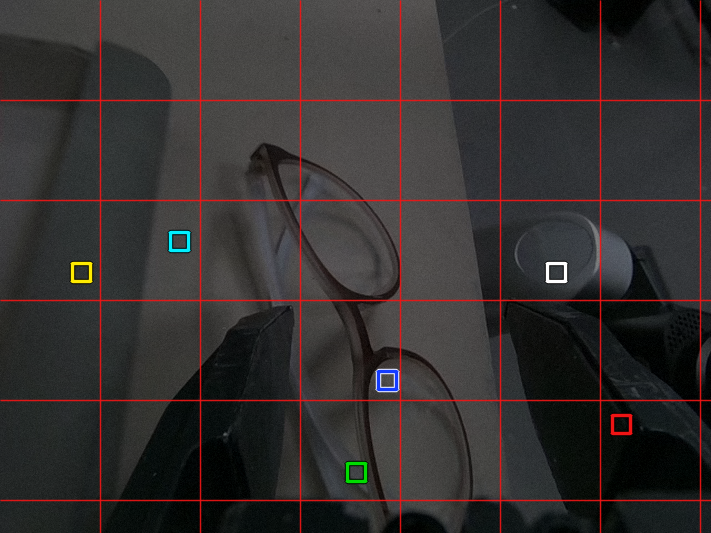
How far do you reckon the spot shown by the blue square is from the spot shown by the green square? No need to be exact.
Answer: ~30 mm.
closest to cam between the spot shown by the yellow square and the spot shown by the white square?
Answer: The spot shown by the yellow square.
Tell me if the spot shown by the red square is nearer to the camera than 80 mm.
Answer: Yes.
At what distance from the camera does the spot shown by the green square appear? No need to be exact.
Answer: ~130 mm.
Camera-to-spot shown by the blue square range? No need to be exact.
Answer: ~144 mm.
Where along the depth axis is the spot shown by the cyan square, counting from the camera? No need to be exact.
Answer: ~136 mm.
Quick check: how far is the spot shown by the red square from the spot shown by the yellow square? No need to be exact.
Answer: ~130 mm.
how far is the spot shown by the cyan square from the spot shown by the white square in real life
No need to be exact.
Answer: ~248 mm.
